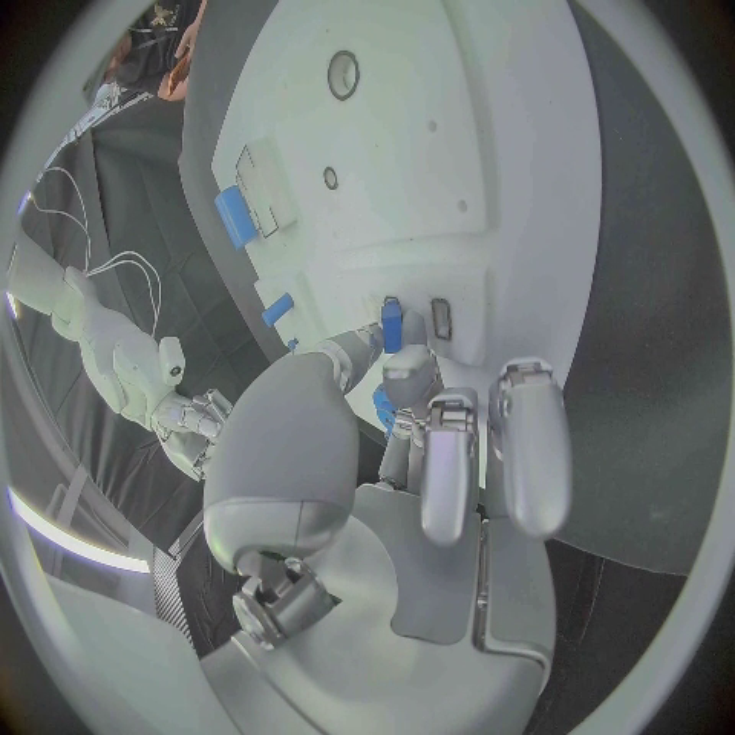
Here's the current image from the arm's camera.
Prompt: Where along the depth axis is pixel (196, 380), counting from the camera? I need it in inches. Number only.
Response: 34.4

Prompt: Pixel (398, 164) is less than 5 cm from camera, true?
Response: no

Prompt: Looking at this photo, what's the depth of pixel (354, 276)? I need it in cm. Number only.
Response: 15.5

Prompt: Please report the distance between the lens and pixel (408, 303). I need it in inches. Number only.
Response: 5.2

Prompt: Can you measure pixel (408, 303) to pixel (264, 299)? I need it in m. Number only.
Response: 0.271

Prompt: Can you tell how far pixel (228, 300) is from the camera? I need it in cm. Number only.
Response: 93.9

